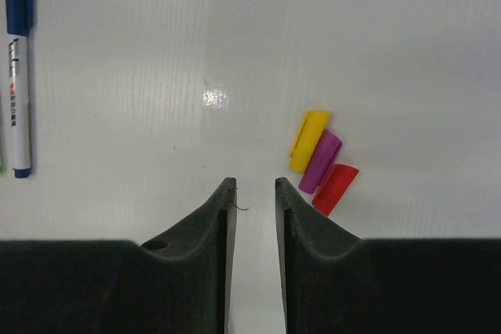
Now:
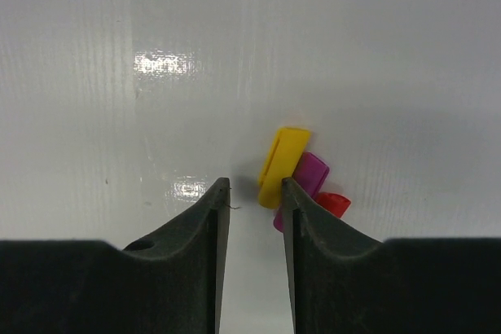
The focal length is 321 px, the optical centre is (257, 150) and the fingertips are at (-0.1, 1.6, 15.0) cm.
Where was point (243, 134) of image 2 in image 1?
[280, 114]
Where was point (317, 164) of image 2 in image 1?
[333, 140]
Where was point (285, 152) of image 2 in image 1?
[310, 130]
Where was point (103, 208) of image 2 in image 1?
[168, 169]
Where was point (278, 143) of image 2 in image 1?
[305, 123]
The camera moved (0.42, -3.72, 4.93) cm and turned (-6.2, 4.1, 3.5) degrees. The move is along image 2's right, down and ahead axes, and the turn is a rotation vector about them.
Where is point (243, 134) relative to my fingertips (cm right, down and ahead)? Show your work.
Match in image 1: (280, 114)
Lens distortion: small
With the camera's turn undone = (280, 114) rotated by (6.2, -4.1, -3.5) degrees = (254, 78)
Shift in y = 78 − 134 = -56 px
Pixels from centre = 78 − 150 = -72 px
Depth = (focal length × move down − pixels from centre × move ahead) / shift = (321 × (-3.72) − (-72) × 4.93) / (-56) = (-1194.12 − (-354.96)) / (-56) = -839.16 / (-56) = 15.0 cm
Right of the camera = (x − centre x) × depth / focal length = (243 − 257) × 15.0 / 321 = -0.7 cm
Down from the camera = (y − centre y) × depth / focal length = (134 − 150) × 15.0 / 321 = -0.7 cm
Offset = (right, down, depth) − fingertips = (-0.7, -0.7, 15.0) − (-0.1, 1.6, 15.0) = (-0.6, -2.3, 0.0) cm
Between the fingers? no
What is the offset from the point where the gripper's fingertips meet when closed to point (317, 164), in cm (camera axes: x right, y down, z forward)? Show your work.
Match in image 1: (333, 140)
Lens distortion: small
With the camera's turn undone = (333, 140) rotated by (6.2, -4.1, -3.5) degrees = (308, 101)
Shift in y = 101 − 164 = -63 px
Pixels from centre = 101 − 150 = -49 px
Depth = (focal length × move down − pixels from centre × move ahead) / shift = (321 × (-3.72) − (-49) × 4.93) / (-63) = (-1194.12 − (-241.57)) / (-63) = -952.55 / (-63) = 15.1 cm
Right of the camera = (x − centre x) × depth / focal length = (317 − 257) × 15.1 / 321 = 2.8 cm
Down from the camera = (y − centre y) × depth / focal length = (164 − 150) × 15.1 / 321 = 0.7 cm
Offset = (right, down, depth) − fingertips = (2.8, 0.7, 15.1) − (-0.1, 1.6, 15.0) = (2.9, -0.9, 0.1) cm
Between the fingers? maybe
